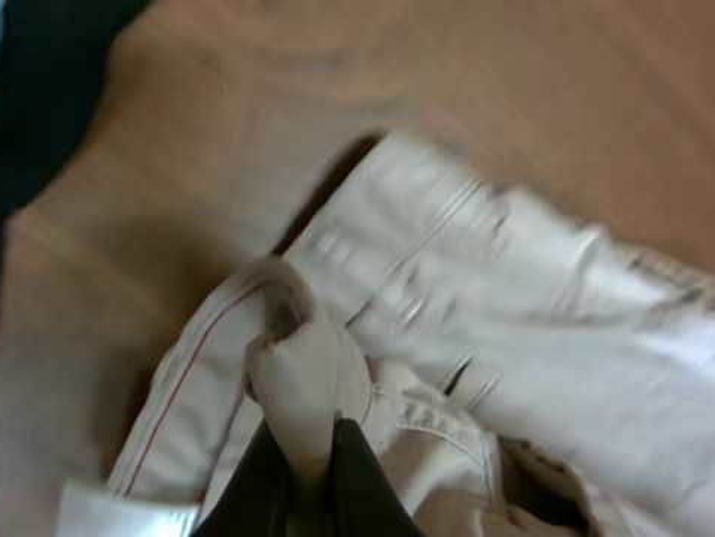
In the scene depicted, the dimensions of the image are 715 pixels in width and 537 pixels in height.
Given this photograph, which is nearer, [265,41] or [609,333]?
[265,41]

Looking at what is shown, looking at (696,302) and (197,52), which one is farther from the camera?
(696,302)

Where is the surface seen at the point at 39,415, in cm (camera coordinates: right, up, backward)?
(-12.4, -5.7, -17.6)

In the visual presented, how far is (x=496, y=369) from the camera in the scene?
231 mm

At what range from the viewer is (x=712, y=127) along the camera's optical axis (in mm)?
260

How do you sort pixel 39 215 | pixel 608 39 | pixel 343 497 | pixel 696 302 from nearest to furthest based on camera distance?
pixel 343 497
pixel 39 215
pixel 608 39
pixel 696 302

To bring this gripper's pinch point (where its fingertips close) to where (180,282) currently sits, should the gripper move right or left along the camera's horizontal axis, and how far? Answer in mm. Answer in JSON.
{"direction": "left", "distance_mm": 61}

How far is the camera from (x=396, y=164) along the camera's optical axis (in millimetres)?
205

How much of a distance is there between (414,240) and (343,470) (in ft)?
0.478

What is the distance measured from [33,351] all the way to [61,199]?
0.059 metres

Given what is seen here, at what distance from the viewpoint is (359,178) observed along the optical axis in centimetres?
20.1

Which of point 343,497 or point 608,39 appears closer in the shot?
point 343,497

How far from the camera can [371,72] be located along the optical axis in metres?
0.201

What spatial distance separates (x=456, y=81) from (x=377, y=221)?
0.233ft

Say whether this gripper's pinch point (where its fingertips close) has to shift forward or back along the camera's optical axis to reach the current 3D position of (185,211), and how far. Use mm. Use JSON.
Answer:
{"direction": "forward", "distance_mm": 90}

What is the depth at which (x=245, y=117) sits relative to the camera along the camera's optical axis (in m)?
0.187

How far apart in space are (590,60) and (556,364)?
0.143 meters

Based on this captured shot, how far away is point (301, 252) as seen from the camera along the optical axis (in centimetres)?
19.9

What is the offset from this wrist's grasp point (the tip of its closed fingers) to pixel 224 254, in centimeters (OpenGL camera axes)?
(-4.4, 4.0, -9.7)

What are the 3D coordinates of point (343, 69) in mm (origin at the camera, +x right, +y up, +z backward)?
(-6, 81, -197)

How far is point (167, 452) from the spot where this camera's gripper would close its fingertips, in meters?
0.121

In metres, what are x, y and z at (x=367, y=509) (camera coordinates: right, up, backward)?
(0.001, -0.030, -0.060)

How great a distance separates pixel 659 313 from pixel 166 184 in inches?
9.25

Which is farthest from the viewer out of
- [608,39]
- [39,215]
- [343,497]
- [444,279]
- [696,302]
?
[696,302]

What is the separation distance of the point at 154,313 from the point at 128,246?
1.11 inches

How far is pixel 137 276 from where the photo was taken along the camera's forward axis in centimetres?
18.2

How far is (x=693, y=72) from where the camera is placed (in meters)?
0.252
